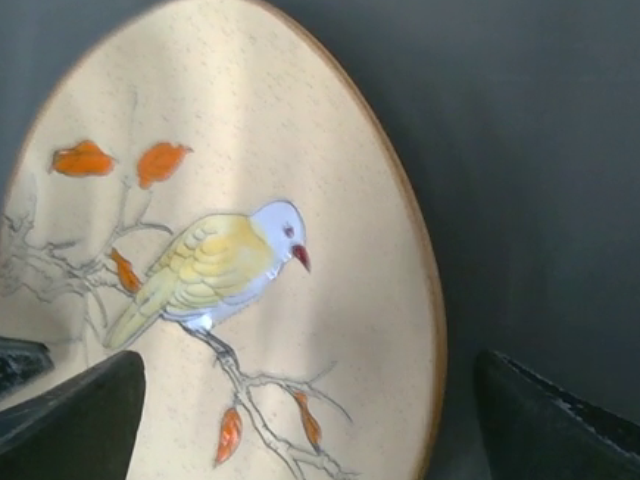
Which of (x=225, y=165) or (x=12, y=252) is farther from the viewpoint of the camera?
(x=12, y=252)

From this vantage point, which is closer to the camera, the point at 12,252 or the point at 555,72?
the point at 555,72

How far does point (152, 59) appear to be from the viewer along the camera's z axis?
0.20m

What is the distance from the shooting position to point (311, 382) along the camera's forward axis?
0.560 ft

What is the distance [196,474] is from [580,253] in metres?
0.14

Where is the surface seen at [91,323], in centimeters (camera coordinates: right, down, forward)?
(-9.2, 3.4, 23.0)

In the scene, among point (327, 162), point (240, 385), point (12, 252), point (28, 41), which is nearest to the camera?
point (327, 162)

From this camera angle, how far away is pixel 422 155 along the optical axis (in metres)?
0.17

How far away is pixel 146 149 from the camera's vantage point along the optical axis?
21.6 cm

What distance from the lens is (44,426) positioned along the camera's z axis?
0.301 feet

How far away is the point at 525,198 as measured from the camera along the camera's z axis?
0.485 feet

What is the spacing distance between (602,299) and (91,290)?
7.33 inches

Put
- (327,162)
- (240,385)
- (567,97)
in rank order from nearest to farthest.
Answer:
(567,97)
(327,162)
(240,385)

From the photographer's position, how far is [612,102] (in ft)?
0.45

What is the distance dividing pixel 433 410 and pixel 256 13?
120 mm

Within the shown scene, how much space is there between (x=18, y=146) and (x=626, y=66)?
26.9 cm

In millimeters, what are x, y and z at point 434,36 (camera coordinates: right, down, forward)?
(32, -57, 166)

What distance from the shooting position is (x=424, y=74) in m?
0.17

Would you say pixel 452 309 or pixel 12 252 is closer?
pixel 452 309

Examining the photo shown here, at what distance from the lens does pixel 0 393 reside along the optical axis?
0.719ft

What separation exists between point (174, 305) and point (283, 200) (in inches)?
2.37

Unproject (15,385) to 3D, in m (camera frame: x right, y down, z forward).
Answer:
(-0.120, 0.057, 0.223)

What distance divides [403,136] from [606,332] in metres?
0.08
